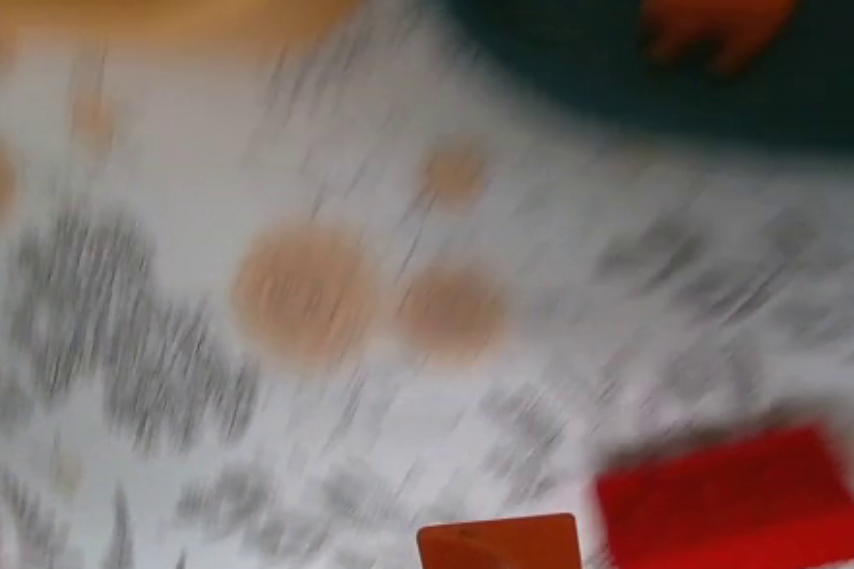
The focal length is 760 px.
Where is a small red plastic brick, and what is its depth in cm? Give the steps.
Position in the image: (762, 508)
Edge pixels: (607, 547), (847, 487)
Apparent span = sqrt((847 - 607)^2 + (547 - 487)^2) = 247 px
Real span: about 5.9 cm
Depth = focal length * real span / apparent span = 760 * 5.9 / 247 = 18.2 cm
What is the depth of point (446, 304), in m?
0.211
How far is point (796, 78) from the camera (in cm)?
19.2
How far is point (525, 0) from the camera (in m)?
0.194
